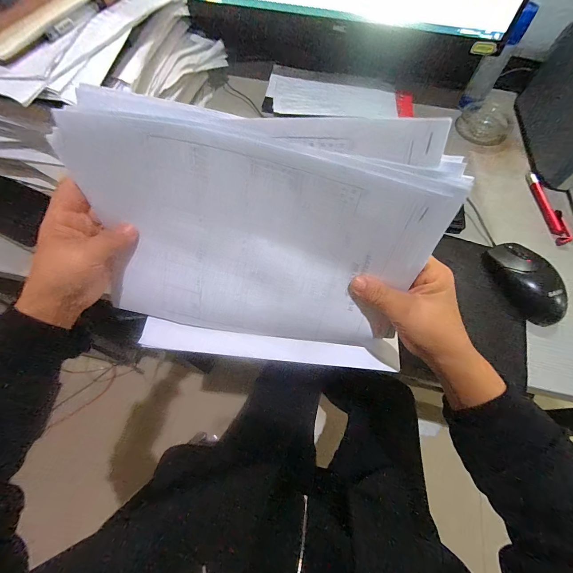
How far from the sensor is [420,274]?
244mm

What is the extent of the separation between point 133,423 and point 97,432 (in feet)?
0.344

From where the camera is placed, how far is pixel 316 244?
0.260 meters

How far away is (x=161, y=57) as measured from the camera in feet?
1.423

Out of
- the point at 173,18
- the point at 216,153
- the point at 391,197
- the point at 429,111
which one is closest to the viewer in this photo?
the point at 391,197

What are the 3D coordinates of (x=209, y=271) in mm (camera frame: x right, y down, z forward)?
(-80, -16, 302)

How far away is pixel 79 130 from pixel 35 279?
133 millimetres

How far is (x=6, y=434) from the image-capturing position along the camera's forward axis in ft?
0.915

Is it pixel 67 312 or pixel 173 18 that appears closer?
pixel 67 312

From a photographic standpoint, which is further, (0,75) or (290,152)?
(0,75)

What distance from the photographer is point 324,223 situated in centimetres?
24.3

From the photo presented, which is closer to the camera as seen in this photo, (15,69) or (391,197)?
(391,197)

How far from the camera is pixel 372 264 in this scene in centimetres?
25.4

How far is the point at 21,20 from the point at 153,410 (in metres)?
1.037

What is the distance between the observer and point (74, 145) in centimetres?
23.6

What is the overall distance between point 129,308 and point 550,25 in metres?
0.793

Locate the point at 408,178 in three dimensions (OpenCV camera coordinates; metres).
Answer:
(0.081, -0.072, 0.193)

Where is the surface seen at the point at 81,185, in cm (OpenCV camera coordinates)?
(-18.4, -9.1, 26.0)

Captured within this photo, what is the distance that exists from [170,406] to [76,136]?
1.018 metres

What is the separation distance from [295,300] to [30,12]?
42.8 cm

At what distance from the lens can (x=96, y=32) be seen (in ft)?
1.128

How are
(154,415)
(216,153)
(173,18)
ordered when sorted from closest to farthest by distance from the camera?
(216,153), (173,18), (154,415)

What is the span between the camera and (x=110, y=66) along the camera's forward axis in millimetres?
346
